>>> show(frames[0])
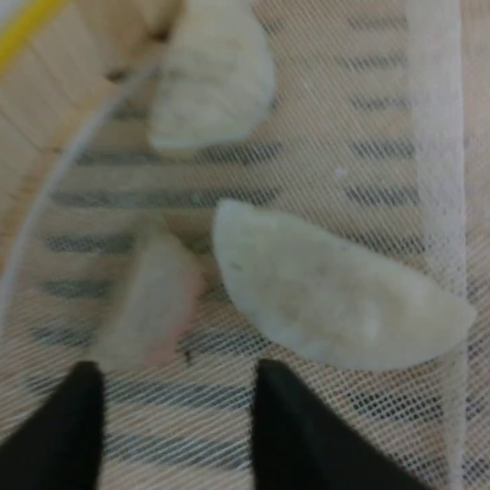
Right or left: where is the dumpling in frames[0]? right
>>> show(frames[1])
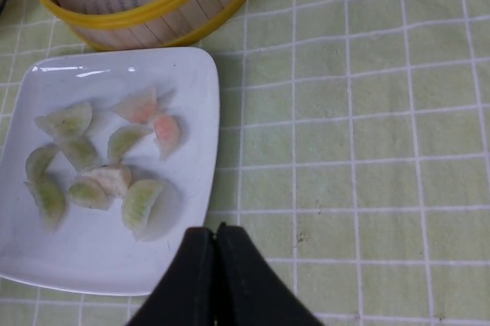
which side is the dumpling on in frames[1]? left
